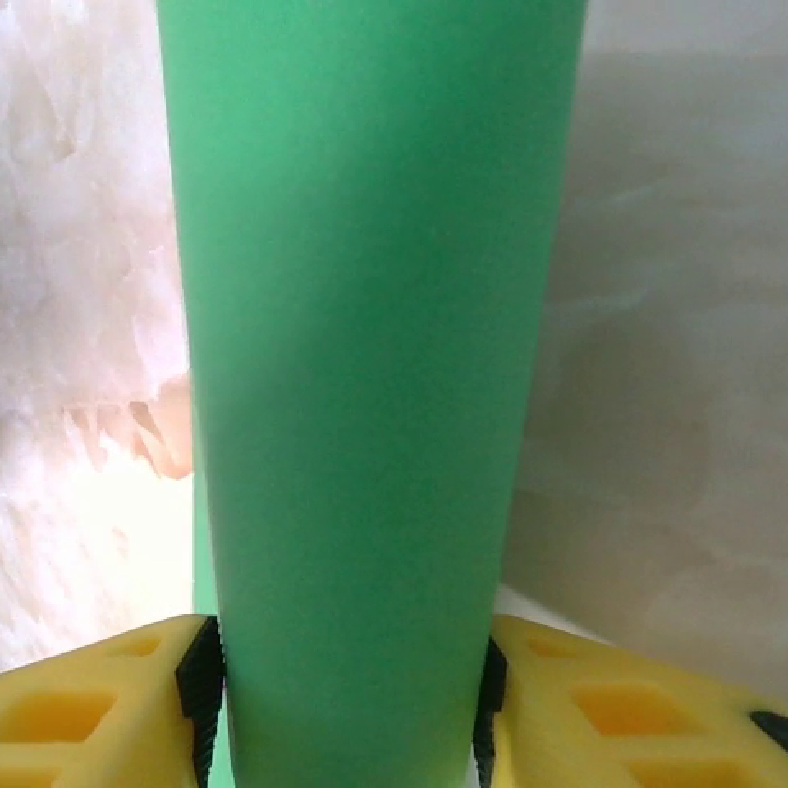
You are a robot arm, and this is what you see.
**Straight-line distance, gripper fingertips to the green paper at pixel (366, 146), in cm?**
6.9

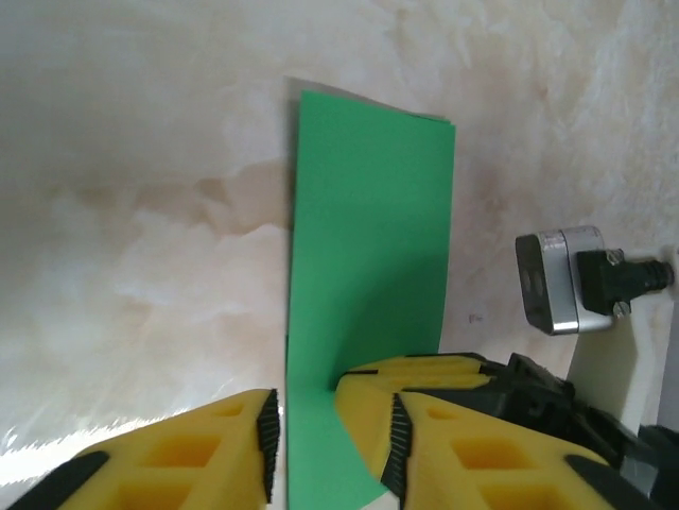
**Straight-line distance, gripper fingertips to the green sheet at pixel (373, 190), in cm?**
11.9

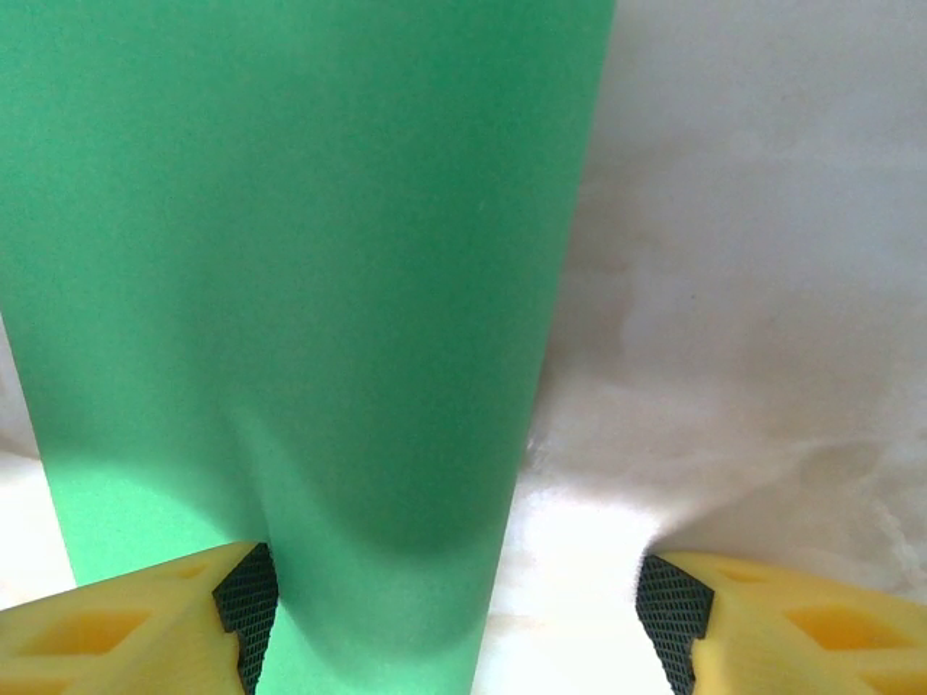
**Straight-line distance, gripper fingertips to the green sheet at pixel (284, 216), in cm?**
6.1

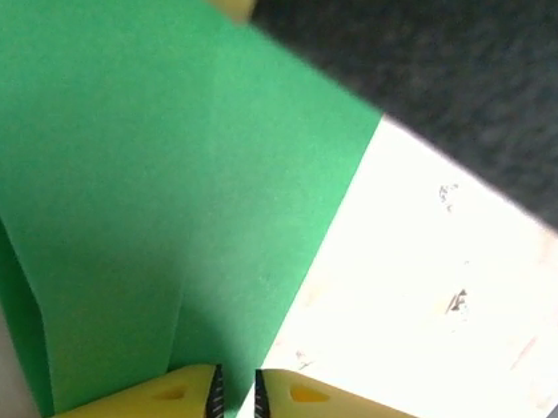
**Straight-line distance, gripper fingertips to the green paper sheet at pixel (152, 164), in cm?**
4.6

